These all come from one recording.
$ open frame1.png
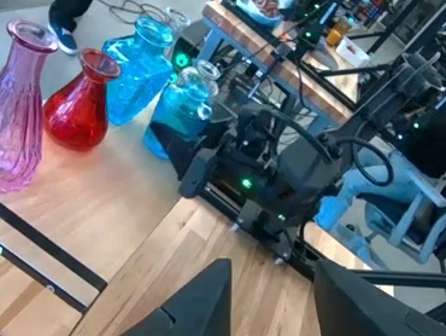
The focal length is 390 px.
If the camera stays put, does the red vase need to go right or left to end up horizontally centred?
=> right
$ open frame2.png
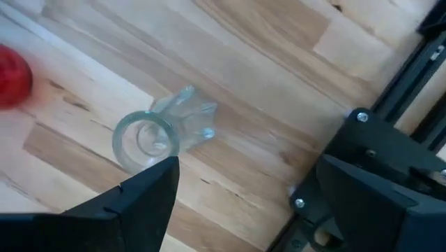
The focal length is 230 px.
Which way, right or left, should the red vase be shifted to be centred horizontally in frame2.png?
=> right
